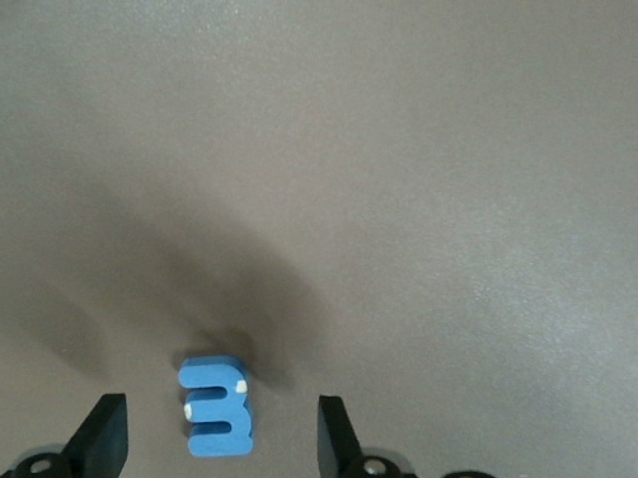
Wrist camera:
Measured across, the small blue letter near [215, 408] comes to 24 millimeters.
